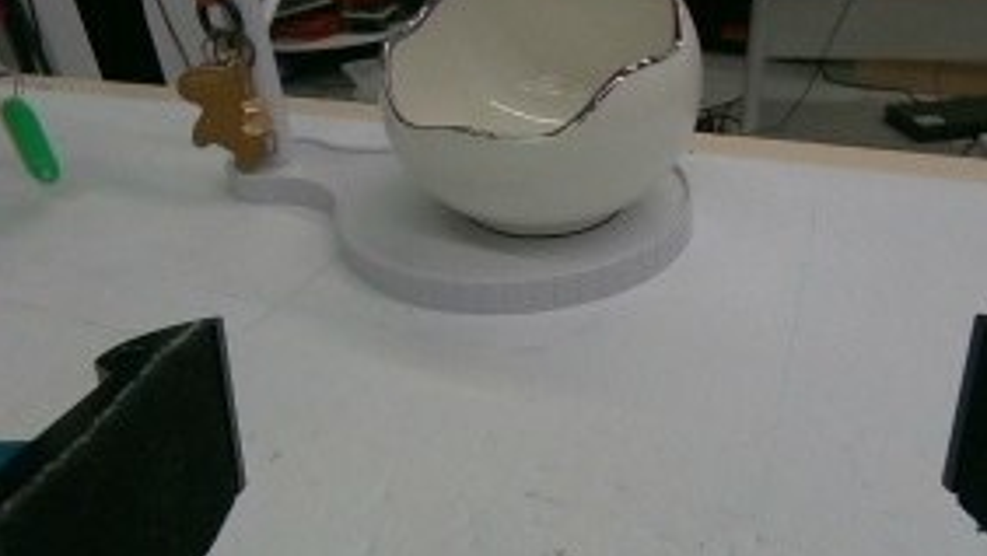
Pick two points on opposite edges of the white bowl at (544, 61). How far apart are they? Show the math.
Real size ≈ 12.7 cm
Edge pixels: (386, 89), (698, 89)
Apparent size = 698 − 386 = 312 px
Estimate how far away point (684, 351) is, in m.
0.278
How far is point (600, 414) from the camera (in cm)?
25.2
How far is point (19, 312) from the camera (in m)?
0.329
